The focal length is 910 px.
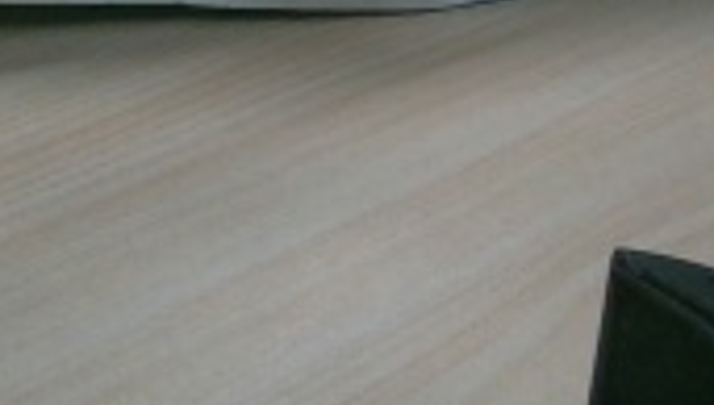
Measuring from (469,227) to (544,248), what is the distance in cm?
1.4

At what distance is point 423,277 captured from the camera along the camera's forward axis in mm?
168

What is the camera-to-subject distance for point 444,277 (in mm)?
169

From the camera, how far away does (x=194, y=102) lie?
7.10 inches

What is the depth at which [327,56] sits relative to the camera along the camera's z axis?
196 millimetres

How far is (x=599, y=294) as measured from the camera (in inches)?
6.91

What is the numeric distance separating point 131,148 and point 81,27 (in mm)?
34

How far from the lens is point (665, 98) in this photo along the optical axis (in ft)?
0.69

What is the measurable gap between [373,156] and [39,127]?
6.5 centimetres

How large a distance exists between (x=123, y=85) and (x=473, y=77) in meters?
0.07

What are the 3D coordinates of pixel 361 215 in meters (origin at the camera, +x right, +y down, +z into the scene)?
(0.000, 0.002, 0.173)

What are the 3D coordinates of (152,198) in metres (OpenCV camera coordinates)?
(-0.038, -0.001, 0.165)

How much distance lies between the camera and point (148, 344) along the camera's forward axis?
0.483 ft

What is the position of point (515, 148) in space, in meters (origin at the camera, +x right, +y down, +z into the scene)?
(0.031, -0.011, 0.192)

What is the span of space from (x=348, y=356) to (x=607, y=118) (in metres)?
0.08

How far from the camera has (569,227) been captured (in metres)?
0.18

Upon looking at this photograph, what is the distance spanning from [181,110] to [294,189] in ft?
0.09

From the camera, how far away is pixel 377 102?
0.626ft
